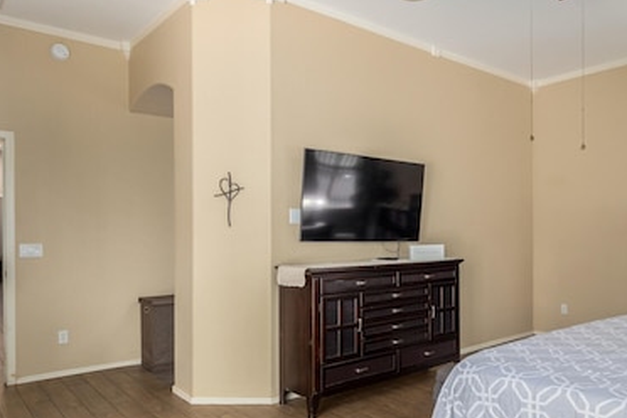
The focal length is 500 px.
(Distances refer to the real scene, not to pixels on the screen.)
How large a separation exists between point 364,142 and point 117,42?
8.35 ft

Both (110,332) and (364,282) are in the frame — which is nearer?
(364,282)

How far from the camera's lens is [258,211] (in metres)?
3.86

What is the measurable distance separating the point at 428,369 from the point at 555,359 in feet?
8.36

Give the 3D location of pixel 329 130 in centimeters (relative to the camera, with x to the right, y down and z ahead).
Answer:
(15, -63, 418)

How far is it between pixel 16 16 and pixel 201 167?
2.14 meters

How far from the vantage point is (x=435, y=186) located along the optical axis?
4.85 meters

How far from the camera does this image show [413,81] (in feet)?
15.6

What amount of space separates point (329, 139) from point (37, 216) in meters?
2.63

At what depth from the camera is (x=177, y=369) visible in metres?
4.12

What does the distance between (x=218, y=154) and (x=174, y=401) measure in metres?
1.88

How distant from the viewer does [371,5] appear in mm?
4123

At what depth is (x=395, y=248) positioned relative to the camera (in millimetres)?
4491

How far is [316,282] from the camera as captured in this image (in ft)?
11.3

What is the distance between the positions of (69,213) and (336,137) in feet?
8.27

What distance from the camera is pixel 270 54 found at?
391 cm

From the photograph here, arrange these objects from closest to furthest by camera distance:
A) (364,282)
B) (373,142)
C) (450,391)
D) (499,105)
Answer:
(450,391)
(364,282)
(373,142)
(499,105)

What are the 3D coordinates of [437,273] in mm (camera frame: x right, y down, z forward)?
(1049, 546, 4094)

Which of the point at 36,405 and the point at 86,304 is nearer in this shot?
the point at 36,405

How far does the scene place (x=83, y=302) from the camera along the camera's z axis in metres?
4.88

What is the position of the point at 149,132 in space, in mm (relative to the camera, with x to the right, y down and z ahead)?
(-1574, -741, 5310)

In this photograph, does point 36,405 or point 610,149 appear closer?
point 36,405

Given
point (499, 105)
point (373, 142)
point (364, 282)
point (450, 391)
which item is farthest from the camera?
point (499, 105)
